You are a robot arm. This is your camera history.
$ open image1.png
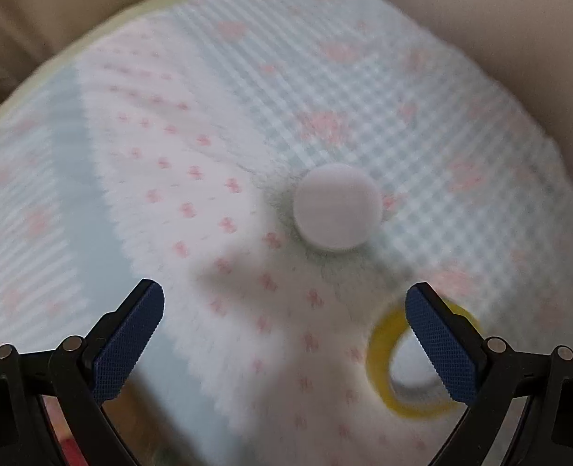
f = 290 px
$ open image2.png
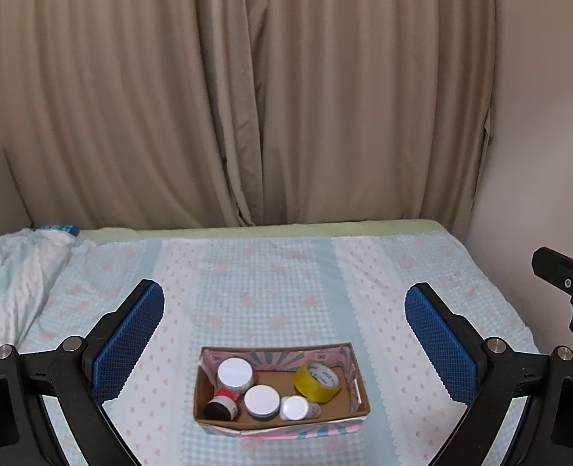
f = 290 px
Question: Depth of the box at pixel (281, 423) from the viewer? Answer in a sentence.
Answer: The box at pixel (281, 423) appears at a camera distance of 42.7 cm.

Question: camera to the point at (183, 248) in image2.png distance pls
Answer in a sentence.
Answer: The camera is separated from the point at (183, 248) in image2.png by 94.4 cm.

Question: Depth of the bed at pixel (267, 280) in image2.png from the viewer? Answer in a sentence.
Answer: Seen from the camera, the bed at pixel (267, 280) in image2.png lies at a depth of 83.9 cm.

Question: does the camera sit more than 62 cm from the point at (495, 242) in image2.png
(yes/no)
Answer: yes

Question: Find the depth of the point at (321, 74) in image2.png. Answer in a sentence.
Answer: The point at (321, 74) in image2.png appears at a camera distance of 79.2 cm.

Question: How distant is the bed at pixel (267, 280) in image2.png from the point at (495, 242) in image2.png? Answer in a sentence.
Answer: A string stretched from the point at (495, 242) in image2.png to the bed at pixel (267, 280) in image2.png would measure 84.7 cm.

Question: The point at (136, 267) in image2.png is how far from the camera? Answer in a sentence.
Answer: The estimated depth of the point at (136, 267) in image2.png from the camera is 86.1 cm.

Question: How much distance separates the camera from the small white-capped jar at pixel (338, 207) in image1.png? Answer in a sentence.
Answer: The depth at the small white-capped jar at pixel (338, 207) in image1.png is 20.8 cm.

